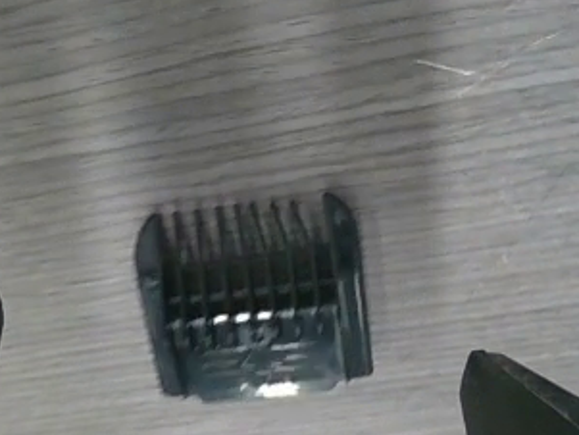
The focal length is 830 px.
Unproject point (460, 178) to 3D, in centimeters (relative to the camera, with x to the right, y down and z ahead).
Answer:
(3.6, -0.8, 18.2)

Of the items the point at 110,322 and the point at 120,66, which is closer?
the point at 120,66

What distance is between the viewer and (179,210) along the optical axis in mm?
183

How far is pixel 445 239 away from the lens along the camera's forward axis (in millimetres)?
187

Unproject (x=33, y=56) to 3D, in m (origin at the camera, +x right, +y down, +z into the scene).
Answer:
(-0.053, -0.033, 0.172)

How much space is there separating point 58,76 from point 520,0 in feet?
0.309

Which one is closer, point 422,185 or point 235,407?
point 422,185

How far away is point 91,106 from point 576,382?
0.423ft

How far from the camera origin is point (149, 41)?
0.171 meters

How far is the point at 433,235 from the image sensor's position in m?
0.187

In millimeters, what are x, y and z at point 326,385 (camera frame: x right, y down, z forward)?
(8, 39, 191)

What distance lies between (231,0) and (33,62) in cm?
4.3

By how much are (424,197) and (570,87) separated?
3.7cm

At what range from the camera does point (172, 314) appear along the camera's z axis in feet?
0.603

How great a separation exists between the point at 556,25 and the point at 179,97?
0.077 m

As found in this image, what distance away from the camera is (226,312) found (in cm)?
18.3

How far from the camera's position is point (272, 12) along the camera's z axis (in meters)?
0.169

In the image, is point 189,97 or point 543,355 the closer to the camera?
point 189,97

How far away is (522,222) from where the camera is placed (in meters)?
0.185

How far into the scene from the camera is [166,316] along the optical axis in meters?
0.184

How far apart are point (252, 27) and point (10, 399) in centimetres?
10.9
